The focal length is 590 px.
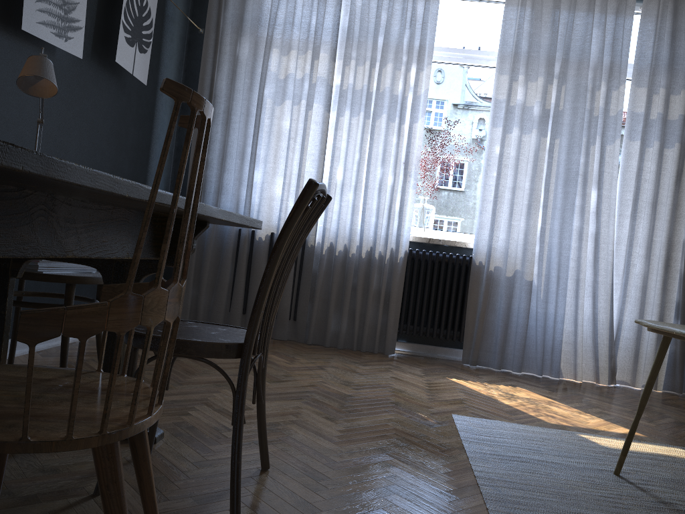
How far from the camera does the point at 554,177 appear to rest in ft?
12.9

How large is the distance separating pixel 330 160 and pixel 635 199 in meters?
2.03

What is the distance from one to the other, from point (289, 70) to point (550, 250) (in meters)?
2.17

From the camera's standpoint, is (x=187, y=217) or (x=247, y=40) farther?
(x=247, y=40)

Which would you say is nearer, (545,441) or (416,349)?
(545,441)

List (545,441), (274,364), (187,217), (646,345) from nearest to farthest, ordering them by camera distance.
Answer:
1. (187,217)
2. (545,441)
3. (274,364)
4. (646,345)

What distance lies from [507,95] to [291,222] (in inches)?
119

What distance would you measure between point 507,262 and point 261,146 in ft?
6.16

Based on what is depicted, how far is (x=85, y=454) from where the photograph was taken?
1.66 meters

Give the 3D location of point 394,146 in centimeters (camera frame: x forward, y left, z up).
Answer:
(406, -35, 82)

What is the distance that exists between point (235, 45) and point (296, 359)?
2.23 m

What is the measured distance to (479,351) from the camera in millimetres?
4019

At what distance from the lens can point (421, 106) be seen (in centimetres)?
404

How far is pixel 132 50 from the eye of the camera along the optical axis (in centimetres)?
334

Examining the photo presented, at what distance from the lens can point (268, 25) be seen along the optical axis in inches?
162

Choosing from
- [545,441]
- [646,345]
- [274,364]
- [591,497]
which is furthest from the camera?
[646,345]

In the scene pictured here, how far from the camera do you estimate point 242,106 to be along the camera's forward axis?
414cm

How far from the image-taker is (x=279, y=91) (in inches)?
162

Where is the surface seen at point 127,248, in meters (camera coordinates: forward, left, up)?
(1.58, 0.57, 0.05)

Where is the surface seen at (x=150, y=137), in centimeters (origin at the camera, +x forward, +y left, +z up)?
(396, 128, 86)

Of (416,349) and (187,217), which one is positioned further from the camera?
(416,349)

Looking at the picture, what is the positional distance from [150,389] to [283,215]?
3174mm

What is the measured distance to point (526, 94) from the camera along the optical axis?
3.95 metres
